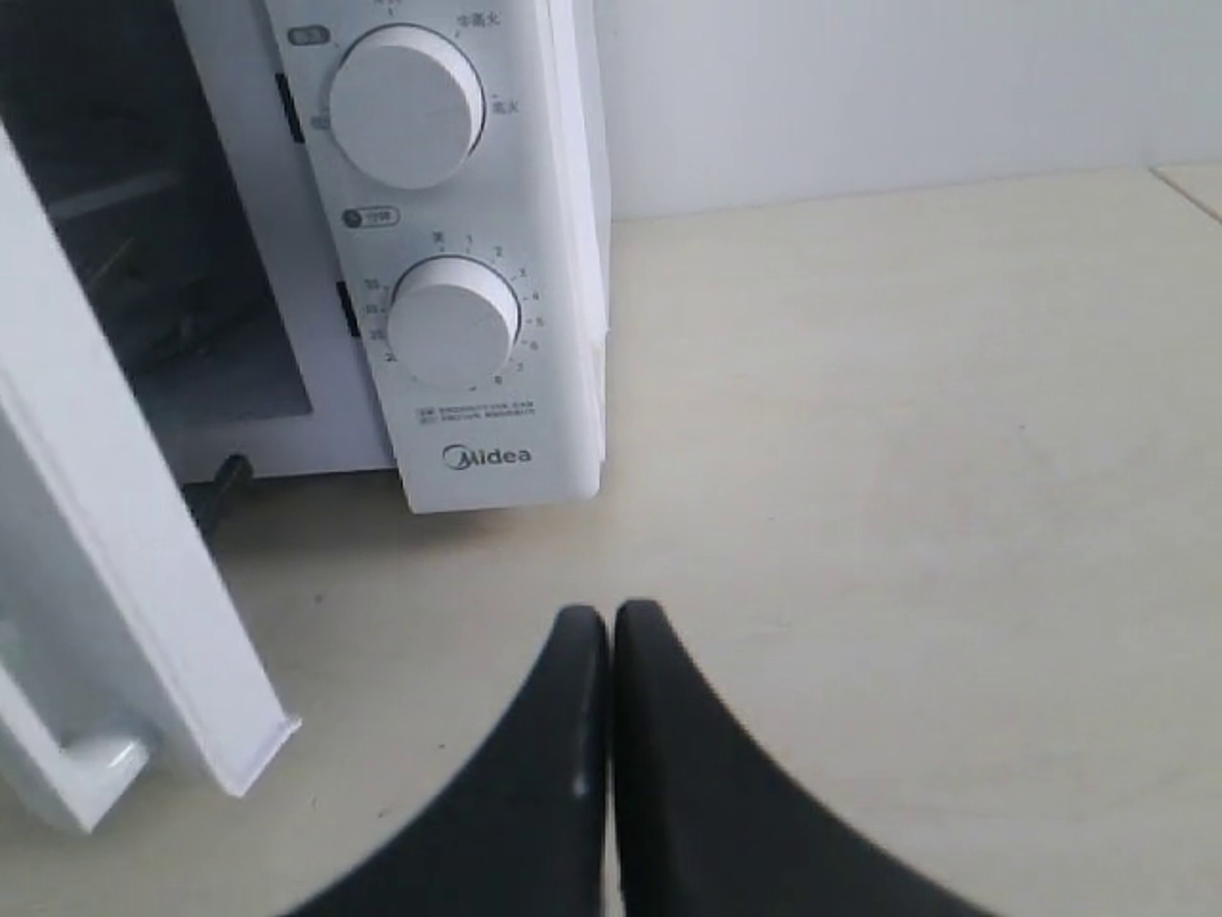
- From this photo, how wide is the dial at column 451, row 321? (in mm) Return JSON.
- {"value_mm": 43}
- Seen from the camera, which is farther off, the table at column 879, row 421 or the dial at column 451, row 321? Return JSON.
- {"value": "table"}
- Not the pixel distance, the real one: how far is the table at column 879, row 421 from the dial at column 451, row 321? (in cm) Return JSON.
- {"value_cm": 21.9}
